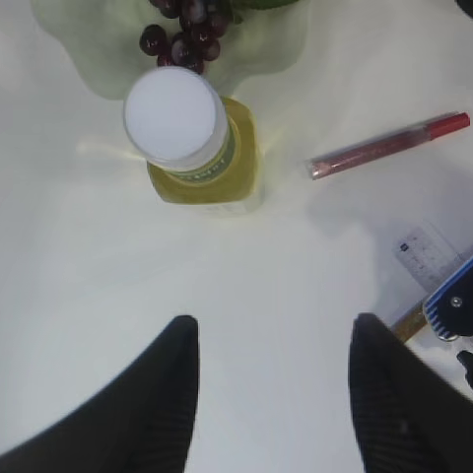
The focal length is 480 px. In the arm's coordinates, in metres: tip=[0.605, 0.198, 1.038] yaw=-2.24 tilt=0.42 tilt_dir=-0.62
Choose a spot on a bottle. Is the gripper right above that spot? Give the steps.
Bottle: pixel (193, 135)
Where the gripper would land: (276, 278)
Gap right in the picture ≈ -0.033 m
Gap up in the picture ≈ 0.069 m
Picture right, in the arm's axes = (cos(yaw), sin(yaw)) = (cos(-2.24), sin(-2.24)) = (-0.620, -0.784)
Picture up, in the arm's axes = (-sin(yaw), cos(yaw)) = (0.784, -0.620)
Move = gap right × picture right + gap up × picture up = -0.033 × (-0.620, -0.784) + 0.069 × (0.784, -0.620) = (0.075, -0.017) m
Goal = tip + move = (0.605, 0.198) + (0.075, -0.017) = (0.680, 0.181) m
Distance to move = √(0.075² + (-0.017)²) = 0.077 m
Lined up (within 0.02 m)? 0.077 ≥ 0.02, so no
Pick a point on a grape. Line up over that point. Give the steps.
Grape: pixel (154, 43)
Where the gripper would land: (276, 278)
Gap right in the picture ≈ -0.095 m
Gap up in the picture ≈ 0.178 m
Picture right, in the arm's axes = (cos(yaw), sin(yaw)) = (cos(-2.24), sin(-2.24)) = (-0.620, -0.784)
Picture up, in the arm's axes = (-sin(yaw), cos(yaw)) = (0.784, -0.620)
Move = gap right × picture right + gap up × picture up = -0.095 × (-0.620, -0.784) + 0.178 × (0.784, -0.620) = (0.198, -0.036) m
Goal = tip + move = (0.605, 0.198) + (0.198, -0.036) = (0.803, 0.162) m
Distance to move = √(0.198² + (-0.036)²) = 0.201 m
Lined up before moving (within 0.02 m)? 0.201 ≥ 0.02, so no
